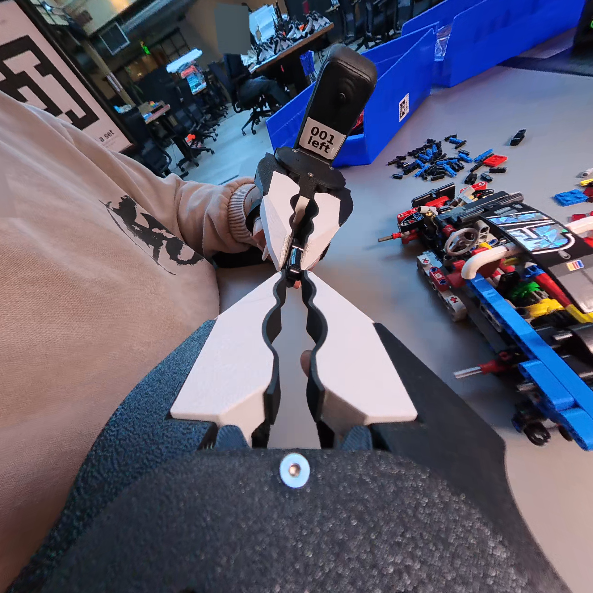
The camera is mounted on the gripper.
Is point (x=234, y=194) more remote from the camera than point (x=519, y=35)? True or false? -> false
Is point (x=98, y=344) more remote from the camera than point (x=124, y=39)? True or false? -> false
Is point (x=197, y=429) more remote from the camera than point (x=505, y=158)? True or false? -> false
how far away is point (x=354, y=119) from the camera in this shot
Answer in meters. A rough figure will do. -> 0.22 m
Measure how far point (x=124, y=39) and point (x=519, y=35) are from each other. Answer in meters. A rough figure will do. -> 7.34 m
